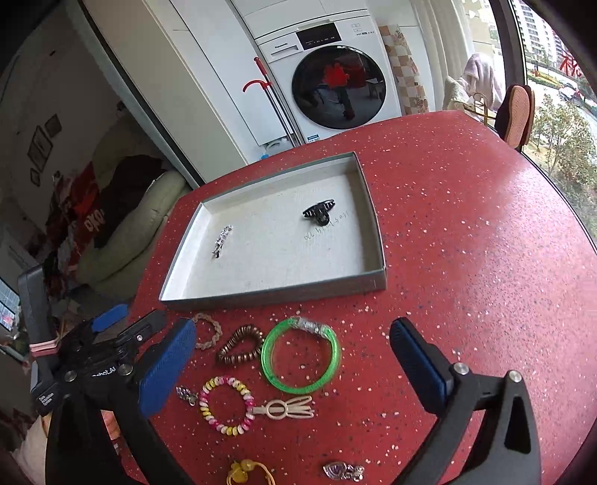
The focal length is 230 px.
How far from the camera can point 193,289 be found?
0.318 meters

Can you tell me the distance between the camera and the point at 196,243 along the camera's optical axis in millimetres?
374

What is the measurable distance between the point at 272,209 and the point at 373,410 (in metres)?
0.300

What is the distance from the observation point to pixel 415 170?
287mm

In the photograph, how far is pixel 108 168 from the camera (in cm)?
116.3

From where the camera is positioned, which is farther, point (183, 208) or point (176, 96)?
point (176, 96)

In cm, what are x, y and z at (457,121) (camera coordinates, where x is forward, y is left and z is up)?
(31.9, -33.9, 27.4)

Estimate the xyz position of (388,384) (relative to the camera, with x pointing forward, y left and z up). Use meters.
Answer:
(0.156, -0.079, -0.107)

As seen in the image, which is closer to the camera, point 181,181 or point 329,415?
point 329,415

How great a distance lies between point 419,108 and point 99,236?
2.006 metres

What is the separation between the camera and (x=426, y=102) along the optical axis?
945 millimetres

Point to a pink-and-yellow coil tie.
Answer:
(226, 404)

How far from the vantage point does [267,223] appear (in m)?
0.335

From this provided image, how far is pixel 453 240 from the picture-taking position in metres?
0.204

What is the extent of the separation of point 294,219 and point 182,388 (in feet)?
0.883

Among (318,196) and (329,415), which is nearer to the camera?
(329,415)

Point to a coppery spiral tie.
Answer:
(238, 345)

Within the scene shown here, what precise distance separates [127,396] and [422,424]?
194mm

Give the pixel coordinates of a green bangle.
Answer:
(300, 359)

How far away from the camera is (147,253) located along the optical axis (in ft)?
3.238
